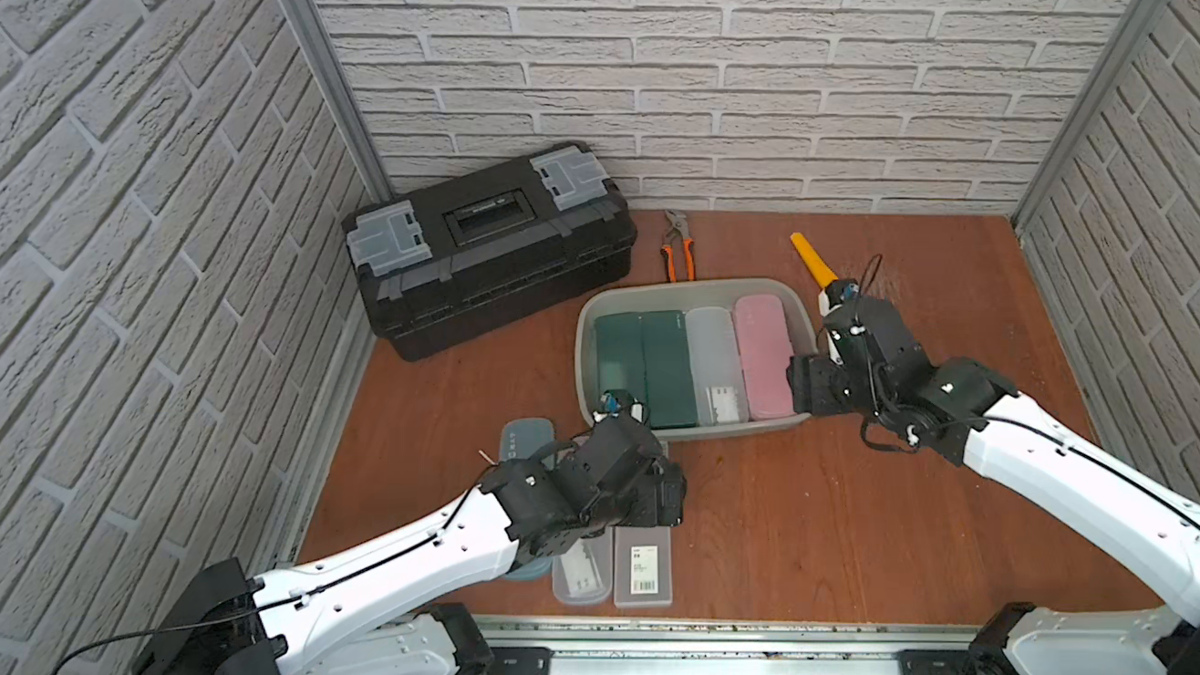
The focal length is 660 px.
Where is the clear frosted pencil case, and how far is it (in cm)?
(715, 382), 99.9 cm
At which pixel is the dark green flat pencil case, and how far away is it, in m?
(668, 385), 0.979 m
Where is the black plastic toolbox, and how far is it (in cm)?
(445, 269), 93.0 cm
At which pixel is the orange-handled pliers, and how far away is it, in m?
(677, 233), 1.199 m
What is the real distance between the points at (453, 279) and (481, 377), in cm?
17.7
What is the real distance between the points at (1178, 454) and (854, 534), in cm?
45.2
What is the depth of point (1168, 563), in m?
0.436
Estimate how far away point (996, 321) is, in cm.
109.2
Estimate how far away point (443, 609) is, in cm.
66.9
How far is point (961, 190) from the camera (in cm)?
123.2
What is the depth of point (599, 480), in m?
0.602
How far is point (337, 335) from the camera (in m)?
1.097
